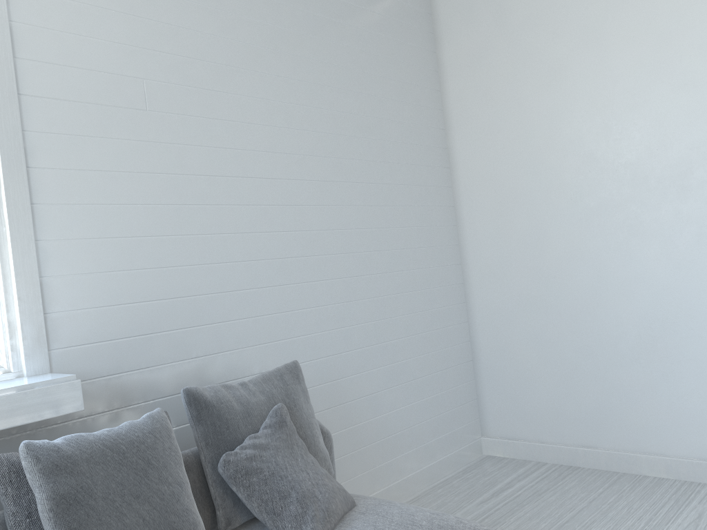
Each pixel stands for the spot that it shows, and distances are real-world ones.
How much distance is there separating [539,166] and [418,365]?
1594 millimetres

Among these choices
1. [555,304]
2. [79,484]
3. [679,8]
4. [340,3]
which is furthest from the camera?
[555,304]

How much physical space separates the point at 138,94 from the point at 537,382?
10.4 ft

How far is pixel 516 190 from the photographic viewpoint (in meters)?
4.32

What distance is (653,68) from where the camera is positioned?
144 inches

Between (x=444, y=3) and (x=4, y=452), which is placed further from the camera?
(x=444, y=3)

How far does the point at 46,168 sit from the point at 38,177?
0.18 feet

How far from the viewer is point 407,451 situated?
13.2 ft

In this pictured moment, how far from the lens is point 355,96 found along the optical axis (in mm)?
3955

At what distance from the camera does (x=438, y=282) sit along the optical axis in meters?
4.44

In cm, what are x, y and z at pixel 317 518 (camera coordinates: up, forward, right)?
(-88, 221, -13)

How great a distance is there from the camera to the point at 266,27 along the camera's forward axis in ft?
11.3

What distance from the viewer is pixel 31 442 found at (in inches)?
75.8

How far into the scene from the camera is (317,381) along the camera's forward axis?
3.50 m

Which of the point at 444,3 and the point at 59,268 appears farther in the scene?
the point at 444,3

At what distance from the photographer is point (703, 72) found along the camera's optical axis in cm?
348

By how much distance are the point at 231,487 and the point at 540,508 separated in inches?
80.6

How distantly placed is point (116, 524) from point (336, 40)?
306cm

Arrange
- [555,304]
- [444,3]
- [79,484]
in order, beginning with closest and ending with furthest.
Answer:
1. [79,484]
2. [555,304]
3. [444,3]

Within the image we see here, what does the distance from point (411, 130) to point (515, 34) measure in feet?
3.15

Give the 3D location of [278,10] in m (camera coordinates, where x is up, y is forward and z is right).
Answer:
(1.53, 3.53, -0.43)

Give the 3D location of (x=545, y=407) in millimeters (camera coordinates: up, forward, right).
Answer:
(-924, 4301, 1351)

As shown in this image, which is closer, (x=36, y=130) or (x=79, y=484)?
(x=79, y=484)
